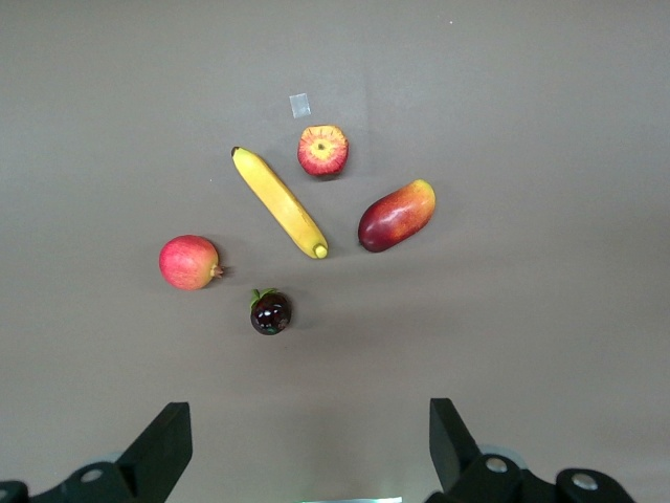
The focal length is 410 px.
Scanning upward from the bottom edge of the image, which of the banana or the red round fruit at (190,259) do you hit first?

the red round fruit

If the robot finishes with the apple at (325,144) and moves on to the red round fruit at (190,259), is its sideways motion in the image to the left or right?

left

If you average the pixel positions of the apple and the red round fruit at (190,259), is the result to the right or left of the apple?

left

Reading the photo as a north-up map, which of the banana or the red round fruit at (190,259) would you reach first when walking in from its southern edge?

the red round fruit

